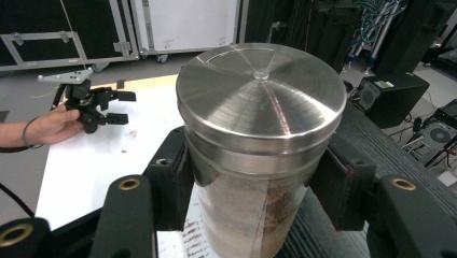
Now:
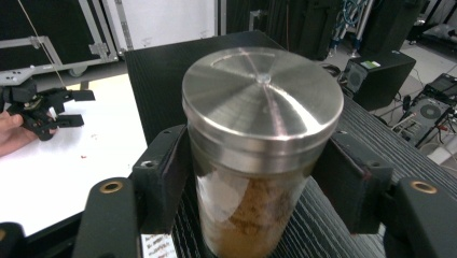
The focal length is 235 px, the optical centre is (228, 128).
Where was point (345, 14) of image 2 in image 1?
[362, 32]
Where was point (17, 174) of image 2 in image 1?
[68, 162]
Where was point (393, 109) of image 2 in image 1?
[403, 129]
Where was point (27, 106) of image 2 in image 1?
[82, 103]
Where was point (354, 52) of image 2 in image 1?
[367, 69]
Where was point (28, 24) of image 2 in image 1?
[63, 20]
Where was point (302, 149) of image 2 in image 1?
on the gripper
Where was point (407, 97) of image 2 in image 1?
[418, 119]
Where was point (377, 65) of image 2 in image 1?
[391, 85]
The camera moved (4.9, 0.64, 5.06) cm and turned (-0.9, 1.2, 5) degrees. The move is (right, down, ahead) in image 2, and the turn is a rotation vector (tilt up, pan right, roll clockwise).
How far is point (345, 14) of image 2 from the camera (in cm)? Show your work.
Match in image 1: (362, 32)
Lens distortion: small
With the camera's turn undone = (362, 32) rotated by (0.9, -1.2, -5) degrees = (348, 18)
Disparity in y = 18 - 14 = 4 px, too small to triangulate
Depth by eye ≈ 184.0 cm
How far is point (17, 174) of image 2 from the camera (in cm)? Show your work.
Match in image 1: (68, 162)
Lens distortion: small
With the camera's turn undone = (68, 162) rotated by (0.9, -1.2, -5) degrees = (65, 173)
Disparity in x = 65 - 17 = 48 px
Pixels from centre = 65 - 228 = -163 px
Depth = (focal length × move right - pixels from centre × move ahead) / disparity = (235 × 4.9 - (-163) × 5.06) / 48 = (1151.5 - (-824.78)) / 48 = 1976.28 / 48 = 41.2 cm
